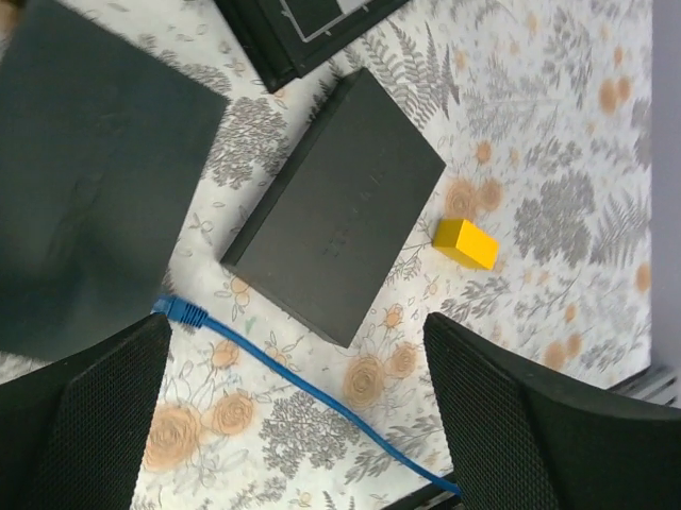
Query: What advance is still needed to bring the fingertips level with the black box at pixel (314, 250)? No need to be exact.
Result: 4 in.
Query: Can you confirm the jaws are lined up with the black box at pixel (314, 250) to within 2 in?
Result: No.
